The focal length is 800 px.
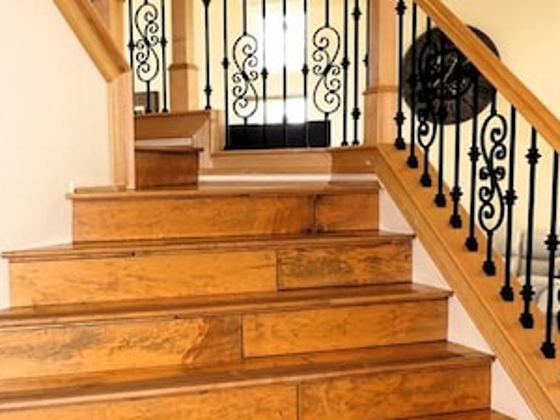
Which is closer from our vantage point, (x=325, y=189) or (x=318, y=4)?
(x=325, y=189)

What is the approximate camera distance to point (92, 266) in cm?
271

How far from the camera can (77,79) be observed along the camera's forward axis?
3.13 meters

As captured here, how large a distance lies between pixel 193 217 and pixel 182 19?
216 centimetres

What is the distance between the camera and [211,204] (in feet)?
10.5

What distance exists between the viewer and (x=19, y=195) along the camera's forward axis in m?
2.77

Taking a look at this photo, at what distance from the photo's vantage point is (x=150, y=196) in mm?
3077

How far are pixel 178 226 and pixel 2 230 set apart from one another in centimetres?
73

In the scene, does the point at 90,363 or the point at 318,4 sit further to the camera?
the point at 318,4

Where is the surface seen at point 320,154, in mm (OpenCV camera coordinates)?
(195, -281, 4196)

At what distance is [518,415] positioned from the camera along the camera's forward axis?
2.59m

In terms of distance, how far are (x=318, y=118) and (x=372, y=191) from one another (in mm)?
3752

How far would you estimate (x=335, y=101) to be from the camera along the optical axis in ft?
22.5

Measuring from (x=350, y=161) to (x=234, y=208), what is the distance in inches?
31.9

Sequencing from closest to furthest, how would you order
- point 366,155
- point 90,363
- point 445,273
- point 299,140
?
point 90,363, point 445,273, point 366,155, point 299,140

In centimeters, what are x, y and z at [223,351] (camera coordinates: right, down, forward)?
(-19, 46, 258)

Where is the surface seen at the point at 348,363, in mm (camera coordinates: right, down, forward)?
(213, 488, 2561)

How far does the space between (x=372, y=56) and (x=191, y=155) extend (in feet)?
3.35

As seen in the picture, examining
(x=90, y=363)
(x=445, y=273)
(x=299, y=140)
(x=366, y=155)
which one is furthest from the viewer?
(x=299, y=140)

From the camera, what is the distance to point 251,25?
7.29m

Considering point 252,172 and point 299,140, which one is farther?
point 299,140

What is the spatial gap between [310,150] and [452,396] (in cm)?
189

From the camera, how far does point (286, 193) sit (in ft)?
10.9
